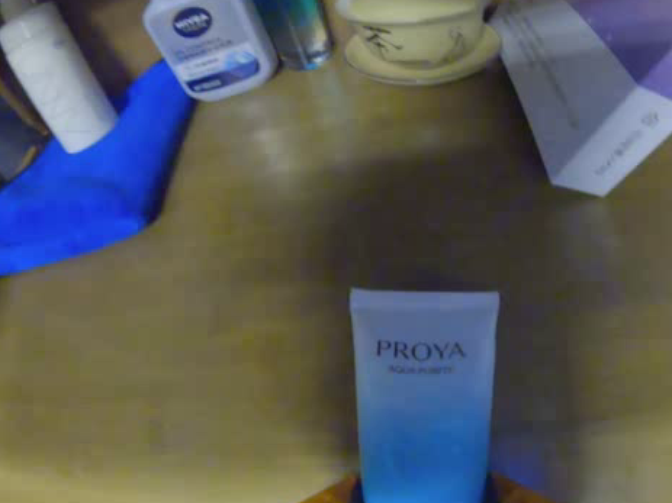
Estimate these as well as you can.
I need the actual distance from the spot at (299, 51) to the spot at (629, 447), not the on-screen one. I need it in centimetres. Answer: About 29.5 centimetres apart.
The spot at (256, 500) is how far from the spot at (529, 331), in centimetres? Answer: 12.3 centimetres or so.
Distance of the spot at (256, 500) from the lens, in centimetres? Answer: Roughly 14.4 centimetres from the viewpoint.
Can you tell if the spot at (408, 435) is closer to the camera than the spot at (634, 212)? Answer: yep
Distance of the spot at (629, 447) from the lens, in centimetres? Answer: About 11.9 centimetres.
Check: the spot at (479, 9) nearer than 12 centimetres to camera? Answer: nope
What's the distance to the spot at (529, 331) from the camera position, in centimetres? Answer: The depth is 15.4 centimetres.
